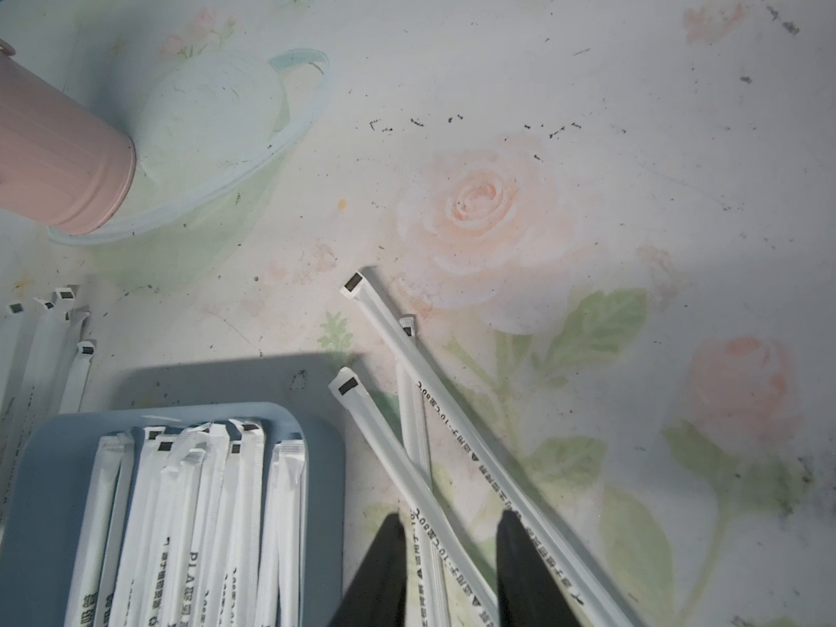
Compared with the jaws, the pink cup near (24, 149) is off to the left.
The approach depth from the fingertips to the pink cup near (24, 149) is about 0.193 meters.
